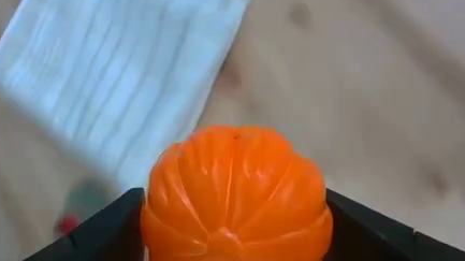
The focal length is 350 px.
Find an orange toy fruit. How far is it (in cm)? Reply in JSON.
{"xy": [236, 214], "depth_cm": 8.0}
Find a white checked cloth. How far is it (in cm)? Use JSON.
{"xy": [111, 52], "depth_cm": 29.7}
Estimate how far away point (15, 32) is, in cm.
35.1
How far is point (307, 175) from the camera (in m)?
0.087
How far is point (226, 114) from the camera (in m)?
0.280
